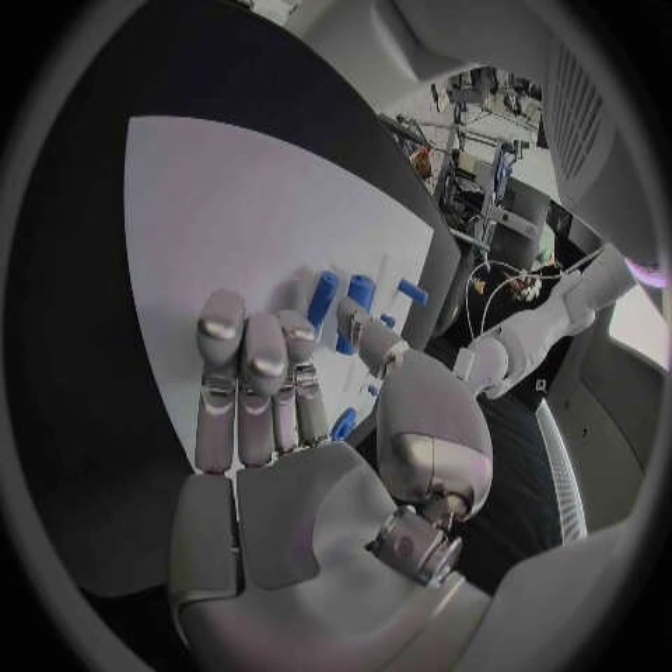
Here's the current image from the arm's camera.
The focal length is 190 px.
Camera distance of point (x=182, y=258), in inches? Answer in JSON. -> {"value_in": 3.1}
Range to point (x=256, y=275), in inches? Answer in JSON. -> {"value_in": 4.5}
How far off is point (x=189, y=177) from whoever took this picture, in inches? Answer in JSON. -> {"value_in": 2.5}
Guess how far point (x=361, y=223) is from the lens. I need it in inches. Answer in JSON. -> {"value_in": 6.3}
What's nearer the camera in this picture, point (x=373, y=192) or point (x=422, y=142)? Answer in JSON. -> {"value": "point (x=373, y=192)"}
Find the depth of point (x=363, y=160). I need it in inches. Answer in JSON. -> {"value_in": 5.2}
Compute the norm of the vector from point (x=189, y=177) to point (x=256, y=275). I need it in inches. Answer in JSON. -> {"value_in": 2.5}
